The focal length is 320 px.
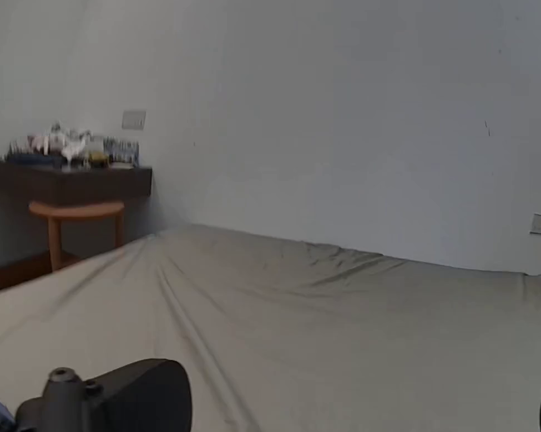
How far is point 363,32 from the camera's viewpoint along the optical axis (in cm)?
123.1

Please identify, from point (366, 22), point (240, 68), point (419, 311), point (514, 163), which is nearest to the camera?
point (419, 311)

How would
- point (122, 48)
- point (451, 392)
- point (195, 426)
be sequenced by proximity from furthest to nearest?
point (122, 48)
point (451, 392)
point (195, 426)

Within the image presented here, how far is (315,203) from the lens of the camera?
4.631 ft

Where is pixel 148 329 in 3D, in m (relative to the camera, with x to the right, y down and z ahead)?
(-0.286, 0.246, 0.667)

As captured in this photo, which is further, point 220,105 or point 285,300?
point 220,105

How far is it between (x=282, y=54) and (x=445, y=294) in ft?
4.082

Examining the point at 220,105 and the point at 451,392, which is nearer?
the point at 451,392

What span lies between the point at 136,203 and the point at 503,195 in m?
1.894

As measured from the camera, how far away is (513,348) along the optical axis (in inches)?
22.56

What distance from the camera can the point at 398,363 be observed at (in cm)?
57.8

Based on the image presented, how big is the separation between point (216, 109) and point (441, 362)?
1.411m

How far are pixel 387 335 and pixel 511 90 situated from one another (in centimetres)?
122.2

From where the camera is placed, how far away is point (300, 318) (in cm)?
77.5

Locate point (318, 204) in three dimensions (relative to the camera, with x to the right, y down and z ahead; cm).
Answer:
(21.2, -5.4, 140.8)

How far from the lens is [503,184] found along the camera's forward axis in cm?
112.0

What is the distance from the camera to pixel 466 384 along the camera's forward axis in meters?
0.481

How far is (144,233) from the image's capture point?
175.3cm

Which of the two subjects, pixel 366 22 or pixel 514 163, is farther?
pixel 366 22

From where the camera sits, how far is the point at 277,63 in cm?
137.7

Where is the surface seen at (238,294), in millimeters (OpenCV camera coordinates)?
(-98, 221, 888)

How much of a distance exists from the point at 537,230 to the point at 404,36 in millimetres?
1115

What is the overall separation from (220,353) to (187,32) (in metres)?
1.565
